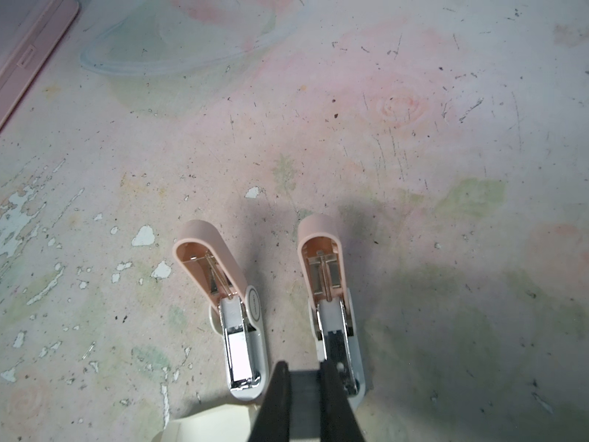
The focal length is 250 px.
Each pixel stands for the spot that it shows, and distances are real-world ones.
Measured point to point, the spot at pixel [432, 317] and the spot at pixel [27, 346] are 31.5 cm apart.
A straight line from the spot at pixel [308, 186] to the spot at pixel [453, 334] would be 14.0 cm long.
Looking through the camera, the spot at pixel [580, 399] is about 13.4 cm away.
